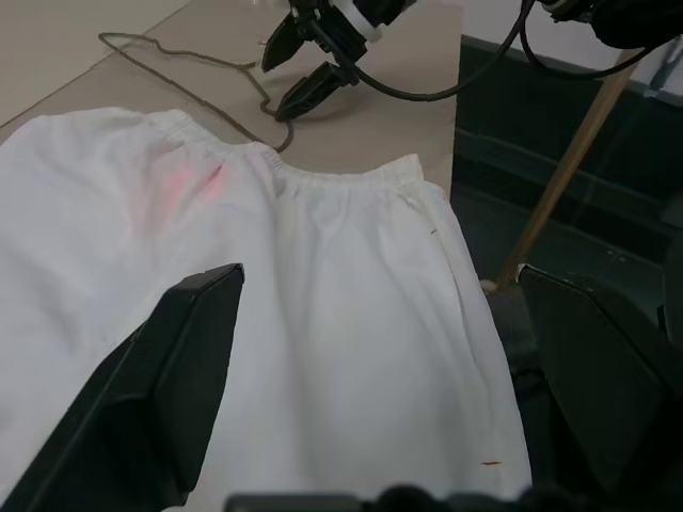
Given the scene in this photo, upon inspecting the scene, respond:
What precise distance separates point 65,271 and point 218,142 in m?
0.15

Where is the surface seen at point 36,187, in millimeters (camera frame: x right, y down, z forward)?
(-210, -47, 283)

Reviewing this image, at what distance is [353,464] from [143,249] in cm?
17.5

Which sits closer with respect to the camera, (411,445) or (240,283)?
(240,283)

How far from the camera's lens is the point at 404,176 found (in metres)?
0.30

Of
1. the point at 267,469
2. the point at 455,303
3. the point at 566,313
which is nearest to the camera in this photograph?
the point at 566,313

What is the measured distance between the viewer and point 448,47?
21.61 inches

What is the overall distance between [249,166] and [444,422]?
0.22 m

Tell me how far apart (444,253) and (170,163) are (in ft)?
0.68

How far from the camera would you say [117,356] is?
2.57 inches

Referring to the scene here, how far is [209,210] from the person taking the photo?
0.910 ft

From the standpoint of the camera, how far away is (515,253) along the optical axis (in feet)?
3.35

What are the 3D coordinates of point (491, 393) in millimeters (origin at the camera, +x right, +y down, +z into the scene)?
(78, 73, 223)

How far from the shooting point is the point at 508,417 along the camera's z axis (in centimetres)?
21.5

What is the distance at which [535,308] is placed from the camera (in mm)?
99

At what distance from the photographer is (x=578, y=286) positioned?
8.2 centimetres

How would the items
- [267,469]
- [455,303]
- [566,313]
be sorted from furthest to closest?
[455,303] → [267,469] → [566,313]

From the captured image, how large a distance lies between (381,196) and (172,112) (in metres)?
0.19

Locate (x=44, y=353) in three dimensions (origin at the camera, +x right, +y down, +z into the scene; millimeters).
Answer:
(-149, 49, 205)

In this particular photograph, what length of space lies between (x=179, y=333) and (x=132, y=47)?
53.5 centimetres

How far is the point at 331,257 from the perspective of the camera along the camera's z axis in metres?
0.26

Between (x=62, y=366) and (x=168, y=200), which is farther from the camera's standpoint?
(x=168, y=200)
